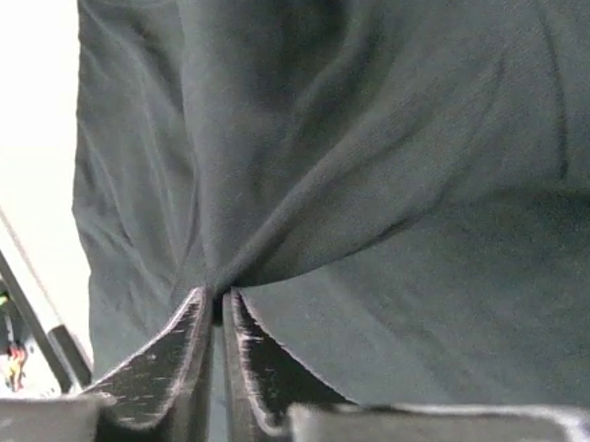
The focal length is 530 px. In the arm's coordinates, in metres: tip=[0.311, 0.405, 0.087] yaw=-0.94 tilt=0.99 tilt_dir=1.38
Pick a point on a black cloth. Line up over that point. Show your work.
Black cloth: at (379, 141)
Going straight down, the gripper lands at: (348, 255)
Error right in the picture ≈ 0.016 m
Error up in the picture ≈ 0.043 m
Picture right, in the arm's axes = (cos(yaw), sin(yaw)) = (cos(-0.94), sin(-0.94)) = (0.590, -0.808)
Picture up, in the arm's axes = (-sin(yaw), cos(yaw)) = (0.808, 0.590)
Move = error right × picture right + error up × picture up = 0.016 × (0.590, -0.808) + 0.043 × (0.808, 0.590) = (0.044, 0.012) m
Goal = tip + move = (0.311, 0.405) + (0.044, 0.012) = (0.355, 0.417) m
Distance to move = √(0.044² + 0.012²) = 0.046 m
Lined up before moving (within 0.02 m)? 0.046 ≥ 0.02, so no
